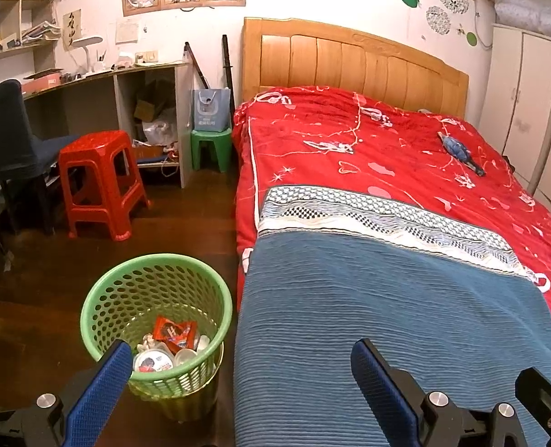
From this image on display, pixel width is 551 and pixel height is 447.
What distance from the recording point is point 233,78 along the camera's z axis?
5.692ft

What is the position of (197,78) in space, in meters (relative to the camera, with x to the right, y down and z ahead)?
(-0.502, -1.027, 1.719)

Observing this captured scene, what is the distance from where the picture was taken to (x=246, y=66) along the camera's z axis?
63.38 inches

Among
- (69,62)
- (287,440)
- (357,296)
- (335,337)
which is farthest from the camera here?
(69,62)

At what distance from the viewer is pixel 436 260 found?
0.450 meters

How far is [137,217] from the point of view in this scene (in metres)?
1.338

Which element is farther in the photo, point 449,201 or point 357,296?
point 449,201

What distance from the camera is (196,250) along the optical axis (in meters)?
1.180

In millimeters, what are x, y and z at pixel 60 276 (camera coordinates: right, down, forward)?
(-914, 201, 930)

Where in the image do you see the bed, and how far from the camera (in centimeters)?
[400,210], 58.0 centimeters

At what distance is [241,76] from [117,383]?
189.8 centimetres

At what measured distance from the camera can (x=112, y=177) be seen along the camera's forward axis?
107.0cm

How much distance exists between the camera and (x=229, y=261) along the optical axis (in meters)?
1.148

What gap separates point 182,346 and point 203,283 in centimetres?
16.1

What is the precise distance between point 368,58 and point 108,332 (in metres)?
2.059

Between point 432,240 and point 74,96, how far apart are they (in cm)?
229.4

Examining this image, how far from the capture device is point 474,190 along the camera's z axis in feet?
2.922

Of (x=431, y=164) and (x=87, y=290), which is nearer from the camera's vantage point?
(x=87, y=290)
